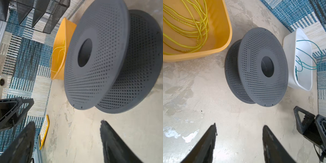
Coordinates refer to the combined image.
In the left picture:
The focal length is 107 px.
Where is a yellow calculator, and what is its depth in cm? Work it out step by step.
Position in the image: (44, 130)
Opposite edges: (39, 146), (48, 116)
Apparent size = √((48 - 39)² + (146 - 116)²) = 31 px
Actual size ≈ 17.4 cm
Depth = focal length · actual size / apparent size = 107 · 17.4 / 31 = 60.1 cm
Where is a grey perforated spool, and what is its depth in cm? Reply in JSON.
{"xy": [107, 58], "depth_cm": 14.1}
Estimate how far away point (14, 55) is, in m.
0.69
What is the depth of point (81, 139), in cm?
26.8
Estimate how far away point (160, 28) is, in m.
0.15
